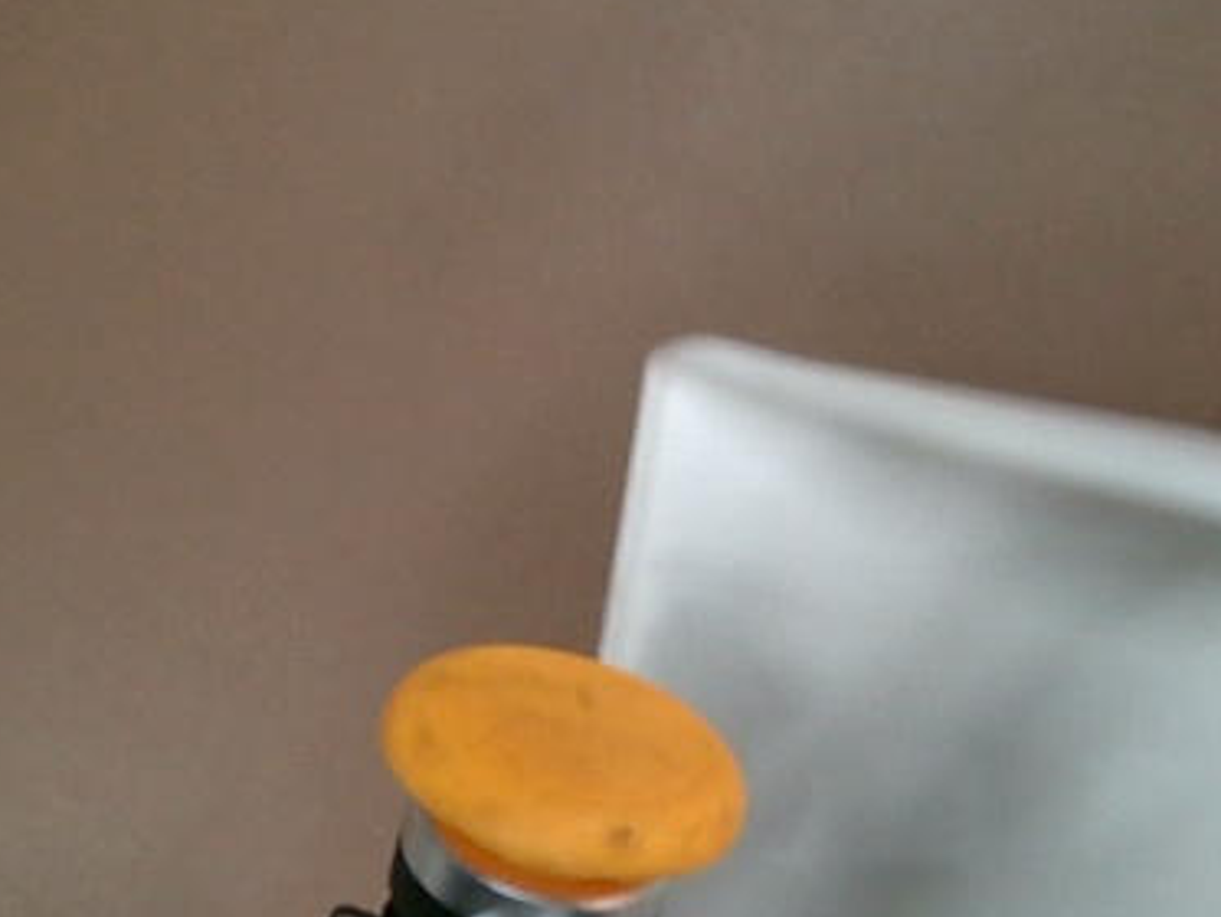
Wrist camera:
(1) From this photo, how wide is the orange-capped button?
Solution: 1.5 inches
